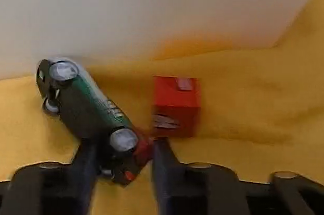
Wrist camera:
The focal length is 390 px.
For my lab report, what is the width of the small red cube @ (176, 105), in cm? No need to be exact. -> About 2 centimeters.
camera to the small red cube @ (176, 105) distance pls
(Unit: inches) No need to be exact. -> About 7 inches.
